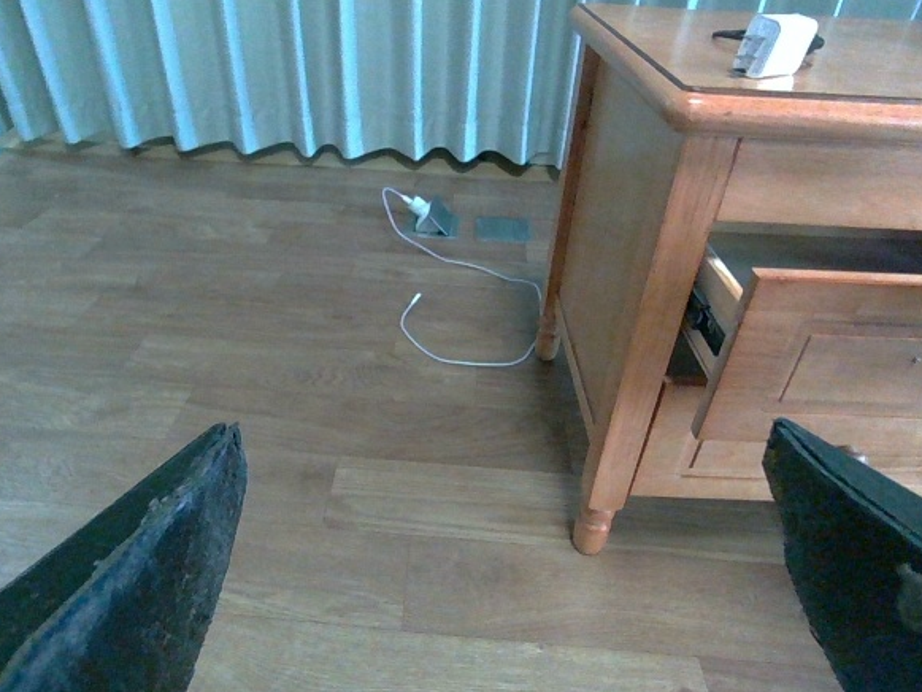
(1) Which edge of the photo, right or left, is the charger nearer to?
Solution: right
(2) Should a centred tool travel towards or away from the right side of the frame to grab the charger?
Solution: towards
